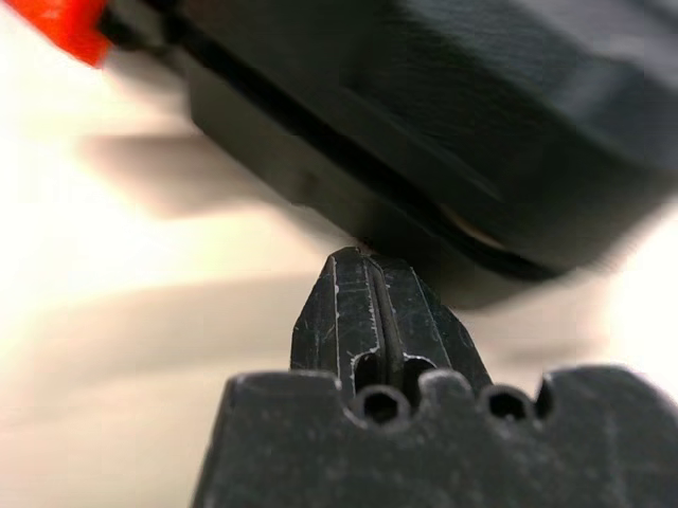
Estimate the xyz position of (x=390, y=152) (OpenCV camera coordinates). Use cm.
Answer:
(0.9, -1.6, 6.6)

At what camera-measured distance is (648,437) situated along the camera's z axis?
0.044 m

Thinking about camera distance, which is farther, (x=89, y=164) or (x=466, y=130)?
(x=89, y=164)

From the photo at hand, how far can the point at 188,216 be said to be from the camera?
103 mm

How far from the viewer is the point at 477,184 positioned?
0.063 m

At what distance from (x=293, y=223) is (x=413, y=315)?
51mm

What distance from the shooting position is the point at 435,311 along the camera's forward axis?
6.8cm

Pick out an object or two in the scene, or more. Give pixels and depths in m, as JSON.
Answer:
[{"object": "latch", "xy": [64, 28], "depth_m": 0.078}]

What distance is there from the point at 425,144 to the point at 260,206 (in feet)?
0.187

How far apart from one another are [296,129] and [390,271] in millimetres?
32

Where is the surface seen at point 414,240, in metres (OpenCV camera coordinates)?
(0.016, -0.002, 0.082)

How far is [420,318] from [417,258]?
2.4cm

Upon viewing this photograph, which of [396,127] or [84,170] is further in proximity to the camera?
[84,170]

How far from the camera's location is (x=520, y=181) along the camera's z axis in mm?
61

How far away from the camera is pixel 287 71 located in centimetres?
6.9

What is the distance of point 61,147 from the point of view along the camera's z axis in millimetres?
103

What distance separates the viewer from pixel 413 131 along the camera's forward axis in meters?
0.061

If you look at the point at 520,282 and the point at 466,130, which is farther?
the point at 520,282
